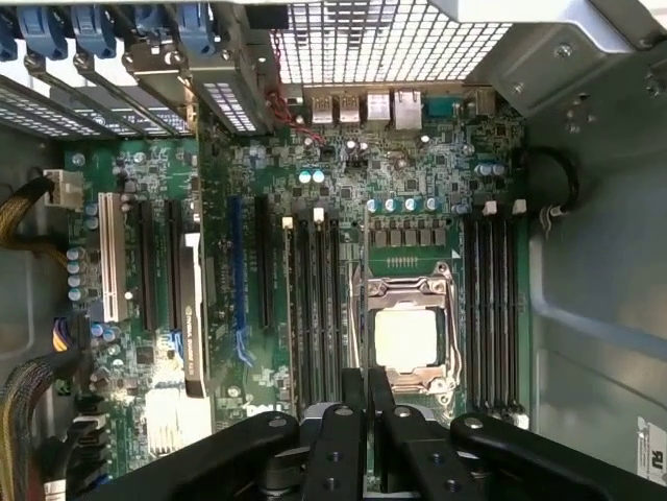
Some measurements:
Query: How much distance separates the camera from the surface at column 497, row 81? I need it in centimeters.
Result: 23.2
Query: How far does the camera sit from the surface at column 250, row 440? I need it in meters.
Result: 0.092
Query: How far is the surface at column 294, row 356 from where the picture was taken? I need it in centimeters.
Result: 28.5
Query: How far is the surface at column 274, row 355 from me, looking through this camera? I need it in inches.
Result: 11.4
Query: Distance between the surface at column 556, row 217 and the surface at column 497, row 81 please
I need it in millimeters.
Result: 95
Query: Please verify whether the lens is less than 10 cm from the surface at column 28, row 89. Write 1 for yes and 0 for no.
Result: 0
